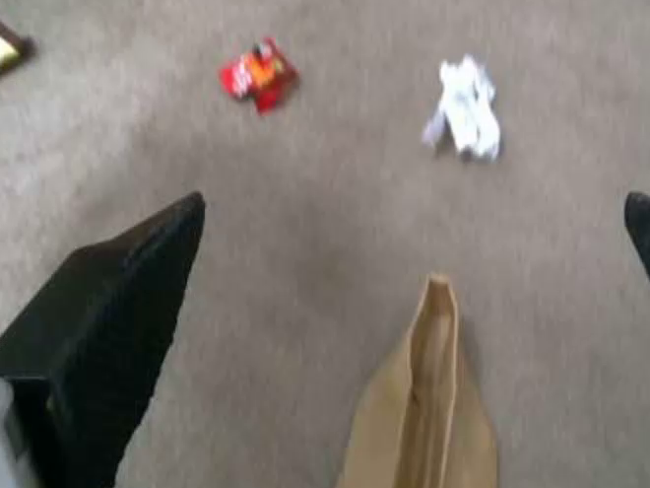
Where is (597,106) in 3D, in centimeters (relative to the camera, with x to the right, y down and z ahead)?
(26.2, -9.9, 43.1)

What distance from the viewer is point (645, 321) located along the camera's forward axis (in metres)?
0.341

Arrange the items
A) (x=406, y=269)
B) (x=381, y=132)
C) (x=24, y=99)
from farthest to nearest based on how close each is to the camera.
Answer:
(x=24, y=99), (x=381, y=132), (x=406, y=269)

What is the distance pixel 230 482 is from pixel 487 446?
0.171 meters

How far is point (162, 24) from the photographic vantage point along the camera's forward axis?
1.885ft

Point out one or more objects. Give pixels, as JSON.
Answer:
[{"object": "flat brown paper bag", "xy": [421, 430]}]

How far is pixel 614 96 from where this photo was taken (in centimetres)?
43.2

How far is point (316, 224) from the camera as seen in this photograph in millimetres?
412

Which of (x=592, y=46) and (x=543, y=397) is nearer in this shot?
(x=543, y=397)

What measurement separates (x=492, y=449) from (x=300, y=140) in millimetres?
266

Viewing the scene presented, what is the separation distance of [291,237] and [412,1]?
0.269m

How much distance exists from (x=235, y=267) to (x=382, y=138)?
0.162 m

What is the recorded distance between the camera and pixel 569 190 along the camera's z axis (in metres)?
0.396

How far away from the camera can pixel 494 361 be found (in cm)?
34.3

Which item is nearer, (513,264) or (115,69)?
(513,264)

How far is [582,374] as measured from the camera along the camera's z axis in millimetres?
332

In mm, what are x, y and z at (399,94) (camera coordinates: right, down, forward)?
(76, -114, 473)

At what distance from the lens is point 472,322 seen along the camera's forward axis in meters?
0.357
